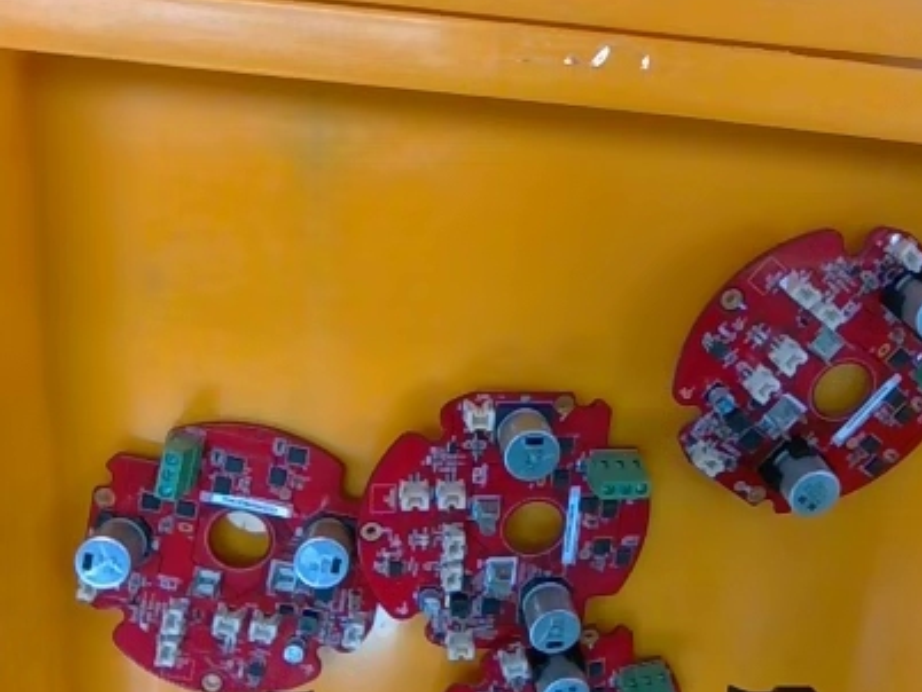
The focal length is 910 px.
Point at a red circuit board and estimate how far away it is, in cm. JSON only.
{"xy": [755, 365], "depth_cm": 25.8}
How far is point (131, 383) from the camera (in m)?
0.270
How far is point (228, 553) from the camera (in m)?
0.283
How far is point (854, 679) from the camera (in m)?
0.315
